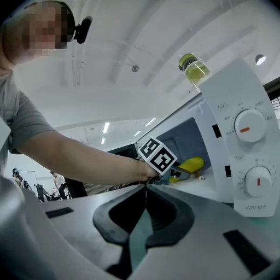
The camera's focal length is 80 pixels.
1. How far off is the surface at (80,87) from the surface at (139,100)? Answer in a sentence.
Measured in 3D, the distance from the surface at (139,100) to the surface at (80,87) is 1.97 meters.
2. Between the surface at (133,116) and the surface at (198,108), what's the distance? Answer in a sentence.
Going straight from the surface at (133,116) to the surface at (198,108) covers 2.56 meters.
3. Which sits further from the lens, the surface at (133,116) or the surface at (211,128)? Answer in a sentence.
Of the surface at (211,128) and the surface at (133,116), the more distant from the viewpoint is the surface at (133,116).
4. How much is the distance from the surface at (78,117) to the surface at (216,130)? Answer in a sentence.
The actual distance between the surface at (78,117) and the surface at (216,130) is close to 2.46 meters.
